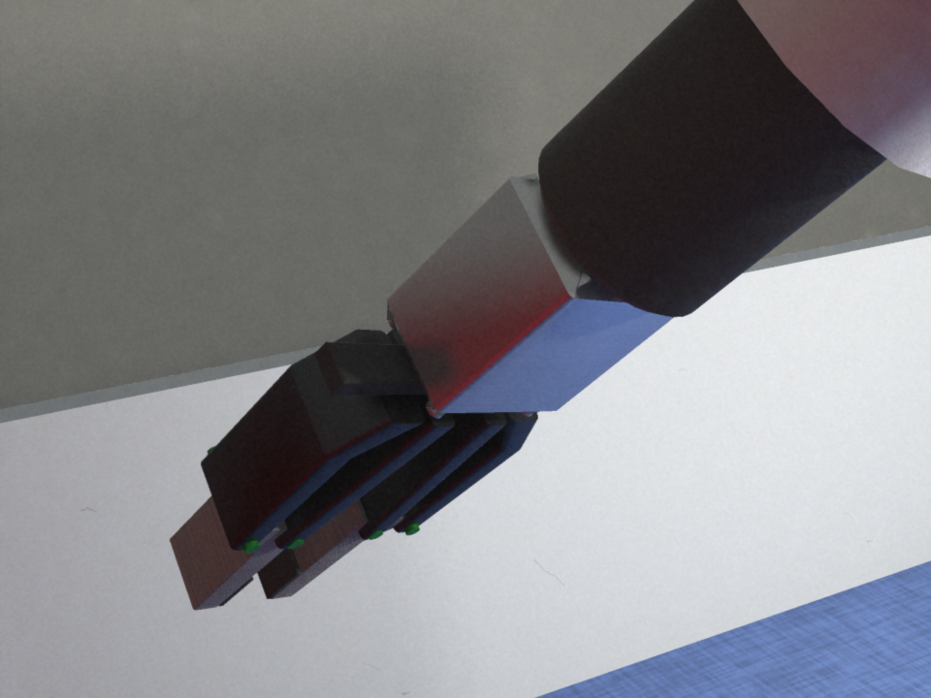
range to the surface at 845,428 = 91.2 cm
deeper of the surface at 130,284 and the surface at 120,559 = The surface at 130,284
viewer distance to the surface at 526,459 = 79.1 cm
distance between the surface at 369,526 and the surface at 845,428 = 61.1 cm
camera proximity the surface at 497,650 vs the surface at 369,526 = The surface at 369,526
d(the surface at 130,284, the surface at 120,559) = 178.6 cm
